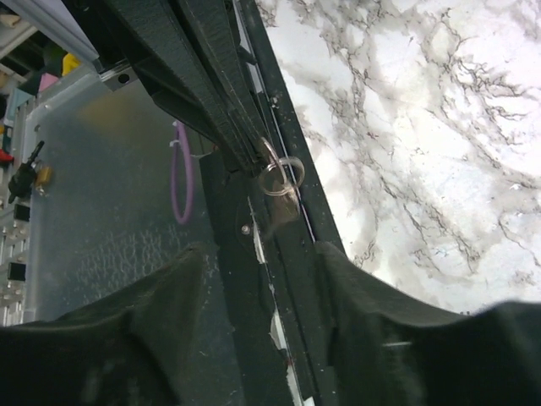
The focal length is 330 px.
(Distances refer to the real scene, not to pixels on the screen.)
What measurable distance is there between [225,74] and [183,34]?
0.070 feet

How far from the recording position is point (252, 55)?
517 millimetres

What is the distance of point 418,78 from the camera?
391 mm

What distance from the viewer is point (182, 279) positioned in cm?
11.4

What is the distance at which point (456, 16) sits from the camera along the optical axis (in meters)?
0.395

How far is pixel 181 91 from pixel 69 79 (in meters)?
0.727

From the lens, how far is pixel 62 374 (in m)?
0.056

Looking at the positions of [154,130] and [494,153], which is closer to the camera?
[494,153]

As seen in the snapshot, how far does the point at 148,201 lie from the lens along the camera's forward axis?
506 mm

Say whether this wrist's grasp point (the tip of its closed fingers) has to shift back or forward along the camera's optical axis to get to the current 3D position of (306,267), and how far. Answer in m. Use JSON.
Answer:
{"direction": "forward", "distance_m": 0.227}

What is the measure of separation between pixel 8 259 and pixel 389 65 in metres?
0.718

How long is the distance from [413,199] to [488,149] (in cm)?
8.8

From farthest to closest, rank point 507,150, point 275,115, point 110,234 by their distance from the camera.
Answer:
point 110,234 → point 275,115 → point 507,150

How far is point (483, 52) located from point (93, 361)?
0.456 metres

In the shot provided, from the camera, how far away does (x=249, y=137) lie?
0.144 m

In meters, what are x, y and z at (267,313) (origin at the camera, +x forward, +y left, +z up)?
(0.376, 0.006, -0.122)

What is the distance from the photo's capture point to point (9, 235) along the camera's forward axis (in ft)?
2.051

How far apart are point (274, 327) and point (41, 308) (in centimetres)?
41.8

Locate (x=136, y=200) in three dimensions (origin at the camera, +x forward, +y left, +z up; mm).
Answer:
(518, 214, 7)

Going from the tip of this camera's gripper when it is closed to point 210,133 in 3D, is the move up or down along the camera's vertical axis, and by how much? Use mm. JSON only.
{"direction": "up", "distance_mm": 55}

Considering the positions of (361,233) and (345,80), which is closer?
(361,233)

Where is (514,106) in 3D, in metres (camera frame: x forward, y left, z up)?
(0.337, -0.248, 0.102)

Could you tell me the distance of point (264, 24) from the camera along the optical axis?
0.528 metres

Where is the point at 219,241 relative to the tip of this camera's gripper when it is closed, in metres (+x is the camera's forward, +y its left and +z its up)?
(0.283, 0.064, -0.027)

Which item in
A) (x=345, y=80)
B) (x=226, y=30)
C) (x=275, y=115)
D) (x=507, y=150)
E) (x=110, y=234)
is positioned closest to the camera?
(x=226, y=30)

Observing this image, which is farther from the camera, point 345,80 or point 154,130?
point 154,130

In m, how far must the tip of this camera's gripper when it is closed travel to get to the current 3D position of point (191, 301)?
0.038
